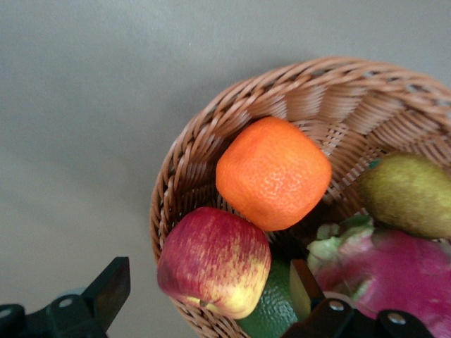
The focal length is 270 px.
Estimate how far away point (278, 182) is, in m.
0.162
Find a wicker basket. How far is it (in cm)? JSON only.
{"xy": [339, 99], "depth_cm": 18.0}
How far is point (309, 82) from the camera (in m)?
0.160
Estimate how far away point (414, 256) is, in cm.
16.4
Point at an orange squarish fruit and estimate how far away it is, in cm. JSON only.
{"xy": [273, 172], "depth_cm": 16.1}
